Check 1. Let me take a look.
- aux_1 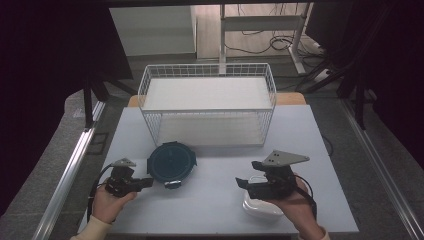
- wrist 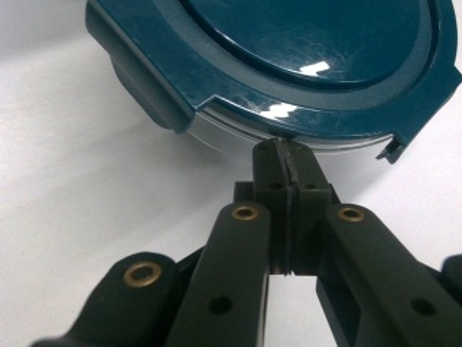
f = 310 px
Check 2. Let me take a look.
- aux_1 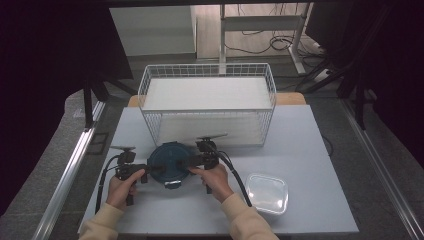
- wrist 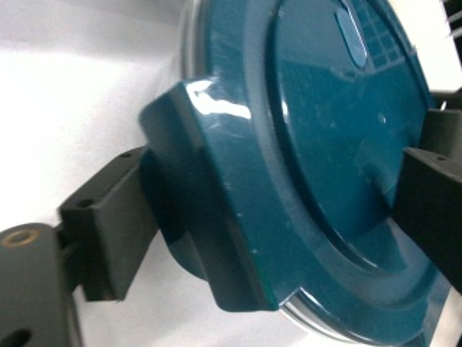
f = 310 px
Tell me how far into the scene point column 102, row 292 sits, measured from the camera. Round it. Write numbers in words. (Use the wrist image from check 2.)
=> seven centimetres
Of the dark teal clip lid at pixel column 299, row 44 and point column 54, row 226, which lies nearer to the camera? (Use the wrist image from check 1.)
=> the dark teal clip lid at pixel column 299, row 44
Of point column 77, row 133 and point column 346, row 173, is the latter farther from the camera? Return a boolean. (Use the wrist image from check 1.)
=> true
